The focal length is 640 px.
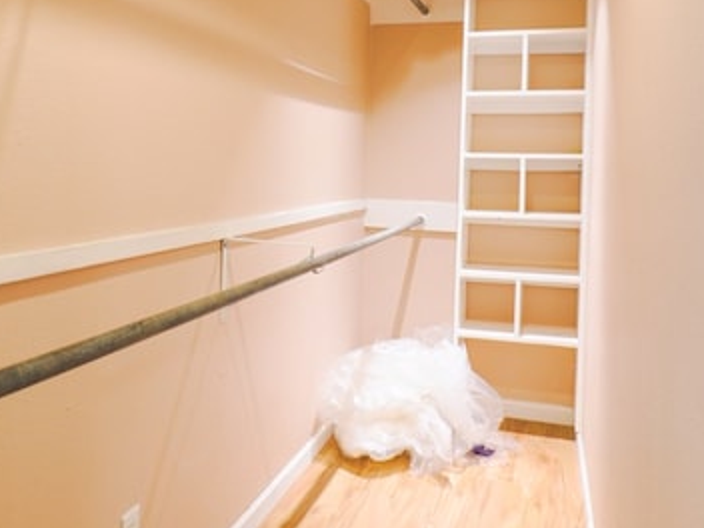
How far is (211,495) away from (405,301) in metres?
1.75

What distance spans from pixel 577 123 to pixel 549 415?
1498 millimetres

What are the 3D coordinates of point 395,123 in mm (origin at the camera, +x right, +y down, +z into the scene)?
(233, -775, 3453)

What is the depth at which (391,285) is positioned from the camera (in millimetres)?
3583

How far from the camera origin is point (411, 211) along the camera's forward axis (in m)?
3.49

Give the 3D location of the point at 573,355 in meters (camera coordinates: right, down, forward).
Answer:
(1.13, 0.45, 3.43)

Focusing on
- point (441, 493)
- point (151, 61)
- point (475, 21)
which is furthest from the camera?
point (475, 21)

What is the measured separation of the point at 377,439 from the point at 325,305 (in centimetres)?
61

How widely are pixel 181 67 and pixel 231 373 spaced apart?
98 centimetres

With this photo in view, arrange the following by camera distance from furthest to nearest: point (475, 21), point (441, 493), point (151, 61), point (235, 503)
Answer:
point (475, 21)
point (441, 493)
point (235, 503)
point (151, 61)

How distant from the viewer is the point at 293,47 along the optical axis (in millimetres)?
2421

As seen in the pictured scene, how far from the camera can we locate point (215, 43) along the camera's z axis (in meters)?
1.83

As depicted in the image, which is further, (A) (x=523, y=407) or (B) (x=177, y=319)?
(A) (x=523, y=407)

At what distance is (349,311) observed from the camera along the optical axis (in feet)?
11.1

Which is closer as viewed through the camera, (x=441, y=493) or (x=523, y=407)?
(x=441, y=493)

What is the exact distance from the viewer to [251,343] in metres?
2.24

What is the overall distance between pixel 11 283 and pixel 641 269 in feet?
4.03

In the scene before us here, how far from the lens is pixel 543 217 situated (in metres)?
3.10

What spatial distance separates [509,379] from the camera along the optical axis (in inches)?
139

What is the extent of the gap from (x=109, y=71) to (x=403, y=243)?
232 cm

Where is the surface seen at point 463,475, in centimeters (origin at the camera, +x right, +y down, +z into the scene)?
(46, 86, 285)

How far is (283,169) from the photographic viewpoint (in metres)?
2.40

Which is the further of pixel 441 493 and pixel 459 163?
pixel 459 163
